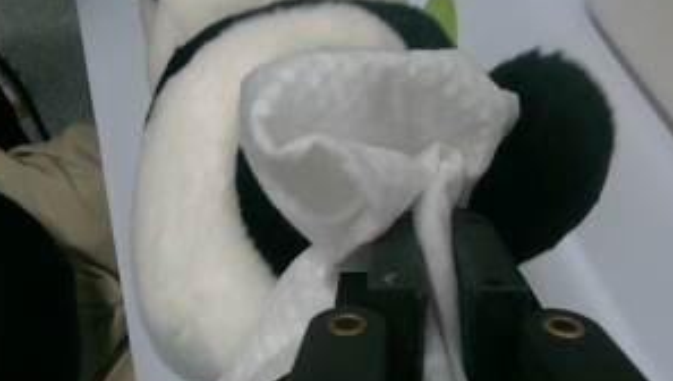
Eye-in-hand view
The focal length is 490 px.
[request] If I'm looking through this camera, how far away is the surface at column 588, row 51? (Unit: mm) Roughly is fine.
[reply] 304 mm
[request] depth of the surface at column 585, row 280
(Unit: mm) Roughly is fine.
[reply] 230 mm
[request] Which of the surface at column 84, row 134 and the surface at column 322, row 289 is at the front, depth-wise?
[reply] the surface at column 322, row 289
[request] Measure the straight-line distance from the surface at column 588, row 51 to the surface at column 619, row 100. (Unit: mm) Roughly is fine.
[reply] 42 mm
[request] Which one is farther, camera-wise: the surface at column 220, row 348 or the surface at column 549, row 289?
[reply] the surface at column 549, row 289
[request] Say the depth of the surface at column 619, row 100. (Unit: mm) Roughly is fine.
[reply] 283 mm
